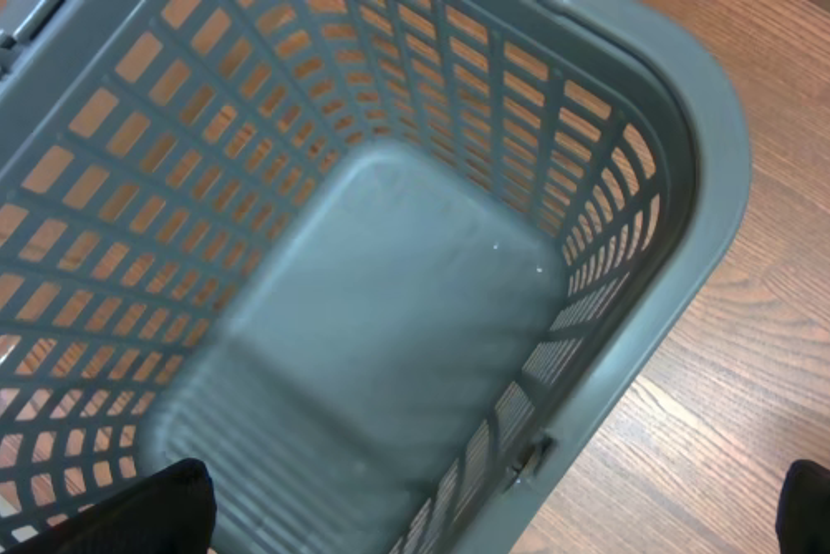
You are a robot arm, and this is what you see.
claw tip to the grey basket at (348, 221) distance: 16.1 inches
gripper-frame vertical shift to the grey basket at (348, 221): down: 2.9 inches
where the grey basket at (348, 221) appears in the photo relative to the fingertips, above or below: above
